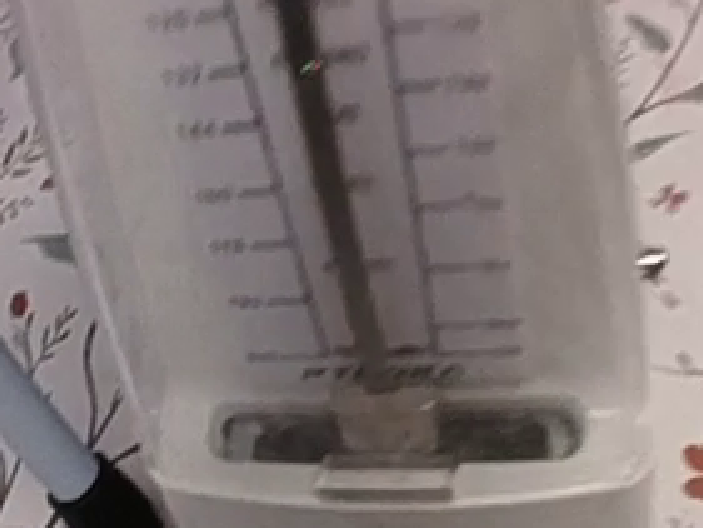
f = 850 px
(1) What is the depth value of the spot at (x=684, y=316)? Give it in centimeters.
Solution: About 20.3 centimeters from the camera.
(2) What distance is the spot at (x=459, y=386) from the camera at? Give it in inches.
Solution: Depth: 4.9 inches.
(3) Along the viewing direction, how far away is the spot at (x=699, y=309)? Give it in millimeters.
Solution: I'd say 204 millimeters.
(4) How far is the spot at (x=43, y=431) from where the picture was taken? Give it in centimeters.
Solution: Close to 16.4 centimeters.
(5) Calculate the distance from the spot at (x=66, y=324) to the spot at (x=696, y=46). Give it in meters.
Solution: I'd say 0.218 meters.
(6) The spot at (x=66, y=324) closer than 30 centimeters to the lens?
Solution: yes
